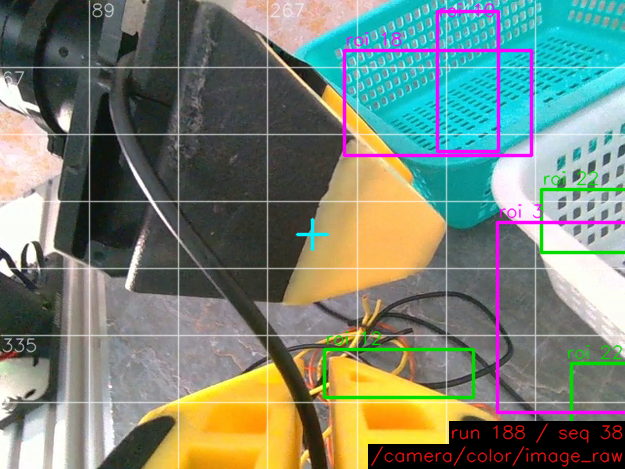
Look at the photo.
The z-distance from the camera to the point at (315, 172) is 2.7in.
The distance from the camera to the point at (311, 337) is 11.5in.
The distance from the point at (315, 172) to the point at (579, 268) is 5.5in.
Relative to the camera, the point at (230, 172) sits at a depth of 2.8in.
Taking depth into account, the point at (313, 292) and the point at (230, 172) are 1.1in apart.
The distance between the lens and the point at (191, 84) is 2.6in.
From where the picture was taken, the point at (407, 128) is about 16.2in away.
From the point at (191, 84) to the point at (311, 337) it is 9.8in.
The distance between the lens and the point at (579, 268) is 6.1in.
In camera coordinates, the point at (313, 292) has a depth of 3.1in.
